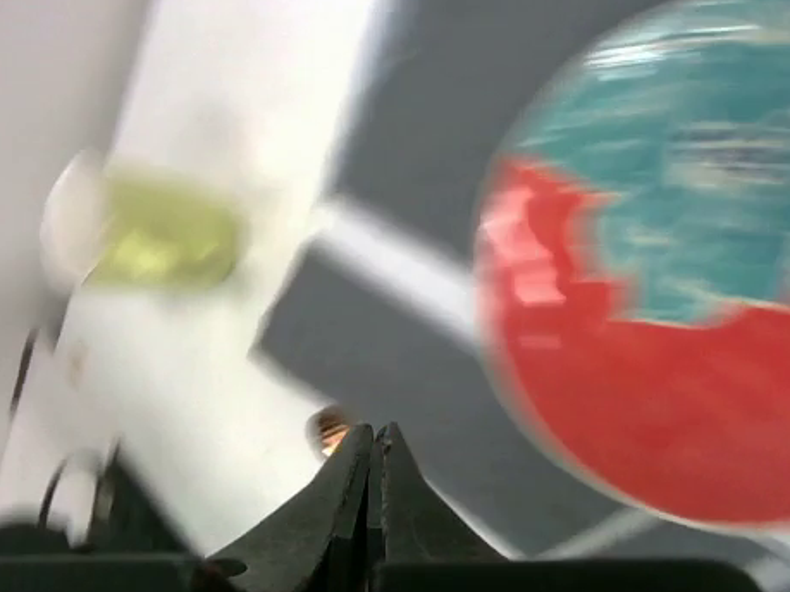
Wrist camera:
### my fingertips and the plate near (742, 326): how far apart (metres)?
Close to 0.174 meters.

